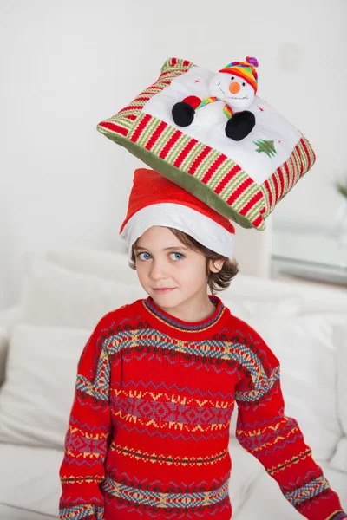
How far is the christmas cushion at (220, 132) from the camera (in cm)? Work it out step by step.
Opposite edges: (162, 66), (310, 169)
Actual span ≈ 28.5 cm
Span in the image = √((310 - 162)² + (169 - 66)²) = 180 px
Focal length ≈ 630 px
Distance = focal length × actual span / span in the image = 630 × 28.5 / 180 = 99.8 cm
